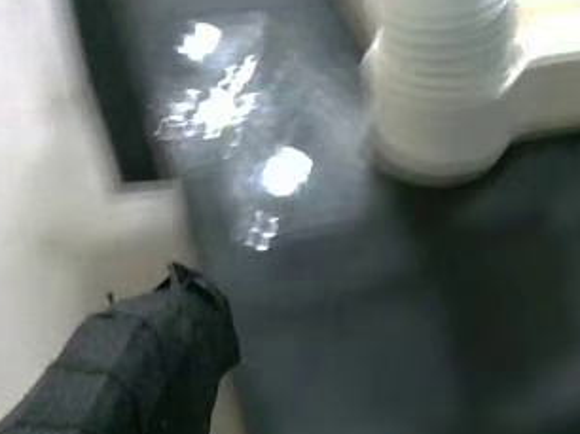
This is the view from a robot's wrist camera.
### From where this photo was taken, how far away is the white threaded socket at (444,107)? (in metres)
0.231

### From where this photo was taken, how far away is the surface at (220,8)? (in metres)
0.346

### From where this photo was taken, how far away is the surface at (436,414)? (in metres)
0.186

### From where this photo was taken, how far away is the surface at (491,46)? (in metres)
0.222

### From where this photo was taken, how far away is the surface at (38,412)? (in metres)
0.072

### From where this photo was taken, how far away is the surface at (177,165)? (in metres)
0.265

